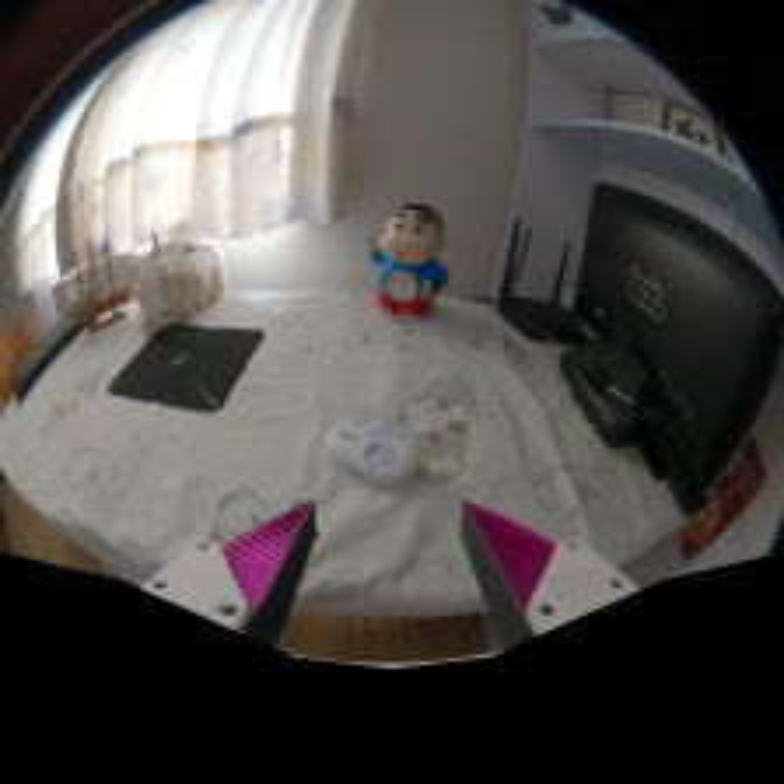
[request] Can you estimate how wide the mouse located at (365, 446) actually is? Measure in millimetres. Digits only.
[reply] 58
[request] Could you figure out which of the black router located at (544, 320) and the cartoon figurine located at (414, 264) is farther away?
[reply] black router
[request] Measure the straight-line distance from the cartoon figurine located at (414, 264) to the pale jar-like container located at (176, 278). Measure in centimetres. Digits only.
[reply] 46.3
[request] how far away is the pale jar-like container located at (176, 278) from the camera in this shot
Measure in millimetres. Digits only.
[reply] 454
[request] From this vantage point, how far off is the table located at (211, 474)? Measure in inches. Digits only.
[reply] 11.1
